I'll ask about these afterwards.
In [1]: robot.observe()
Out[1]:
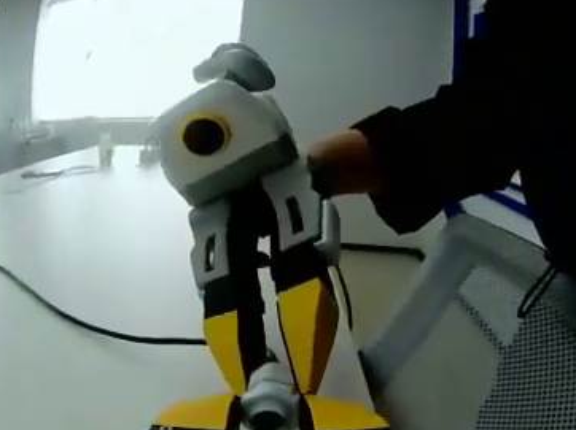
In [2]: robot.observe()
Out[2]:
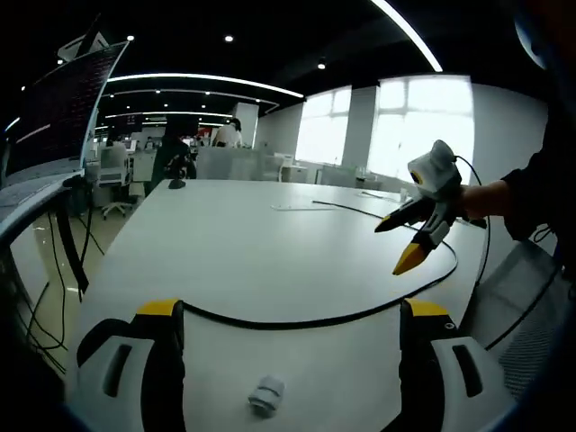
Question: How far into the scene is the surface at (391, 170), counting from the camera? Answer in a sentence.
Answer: The surface at (391, 170) sits about 262.1 cm away.

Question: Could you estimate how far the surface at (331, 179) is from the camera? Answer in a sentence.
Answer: The camera is 298.8 cm from the surface at (331, 179).

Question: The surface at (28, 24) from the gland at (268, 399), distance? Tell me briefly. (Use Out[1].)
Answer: Just about 336.2 cm.

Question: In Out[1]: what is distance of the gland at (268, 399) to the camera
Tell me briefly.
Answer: Roughly 10.4 cm.

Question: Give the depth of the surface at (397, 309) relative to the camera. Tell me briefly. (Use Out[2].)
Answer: Somewhere near 22.7 cm.

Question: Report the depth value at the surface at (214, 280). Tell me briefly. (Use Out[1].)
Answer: Around 17.4 cm.

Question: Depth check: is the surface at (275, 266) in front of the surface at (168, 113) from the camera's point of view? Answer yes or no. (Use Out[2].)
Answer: yes

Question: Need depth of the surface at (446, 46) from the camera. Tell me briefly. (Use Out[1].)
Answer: Around 209.0 cm.

